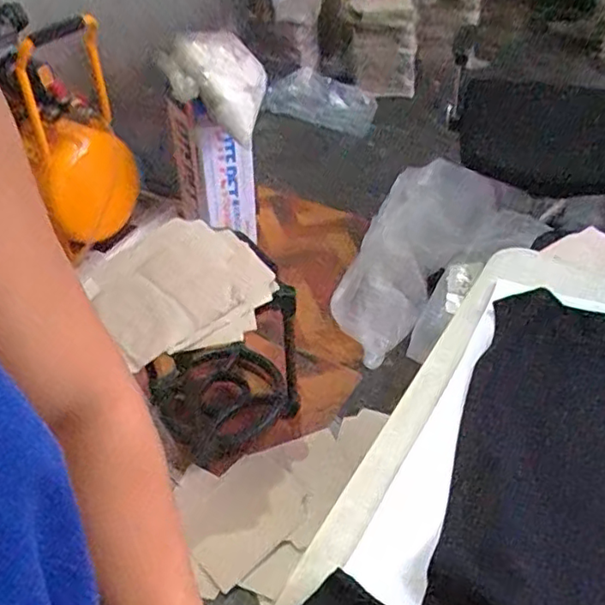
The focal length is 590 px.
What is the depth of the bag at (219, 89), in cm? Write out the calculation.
Edges: (159, 52), (256, 119)
Actual size ≈ 28.8 cm
Size in the image = √((256 − 159)² + (119 − 52)²) = 118 px
Depth = focal length × actual size / size in the image = 590 × 28.8 / 118 = 144.0 cm
